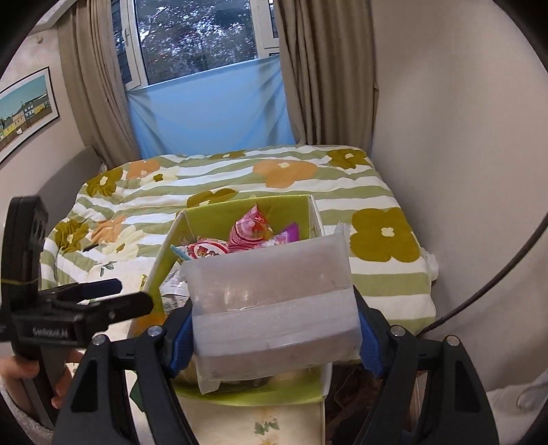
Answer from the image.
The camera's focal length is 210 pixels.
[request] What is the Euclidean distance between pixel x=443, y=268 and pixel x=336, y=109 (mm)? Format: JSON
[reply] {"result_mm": 999}
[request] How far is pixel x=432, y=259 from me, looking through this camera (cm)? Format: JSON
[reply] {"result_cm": 60.8}
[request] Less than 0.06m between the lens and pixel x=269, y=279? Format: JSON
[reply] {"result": false}
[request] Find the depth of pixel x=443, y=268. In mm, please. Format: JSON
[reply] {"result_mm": 551}
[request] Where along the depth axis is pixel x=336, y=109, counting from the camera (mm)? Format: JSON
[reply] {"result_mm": 1031}
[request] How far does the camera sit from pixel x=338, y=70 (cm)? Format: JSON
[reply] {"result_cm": 81.5}
